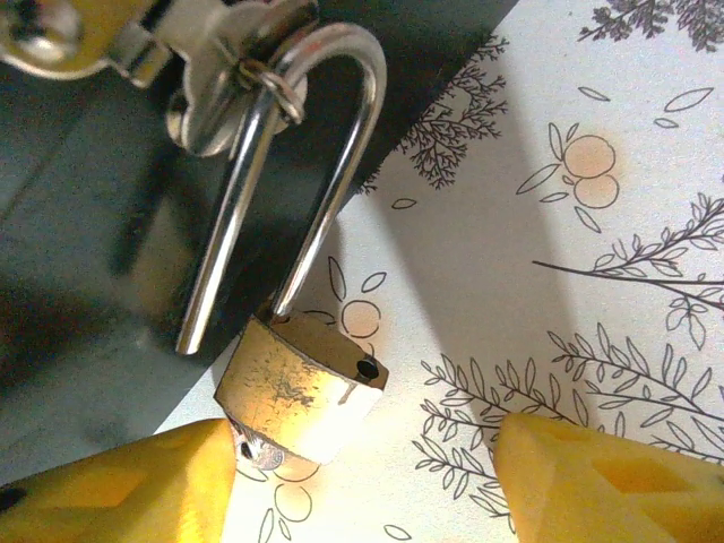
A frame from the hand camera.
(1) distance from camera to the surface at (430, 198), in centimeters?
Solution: About 10.2 centimeters.
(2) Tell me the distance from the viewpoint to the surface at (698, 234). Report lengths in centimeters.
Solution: About 8.8 centimeters.
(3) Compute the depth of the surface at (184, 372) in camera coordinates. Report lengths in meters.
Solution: About 0.105 meters.
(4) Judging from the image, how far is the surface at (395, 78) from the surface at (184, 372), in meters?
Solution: About 0.081 meters.
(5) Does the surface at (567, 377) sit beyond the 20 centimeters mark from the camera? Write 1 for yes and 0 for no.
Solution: 0
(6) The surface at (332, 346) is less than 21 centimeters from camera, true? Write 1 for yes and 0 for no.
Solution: 1
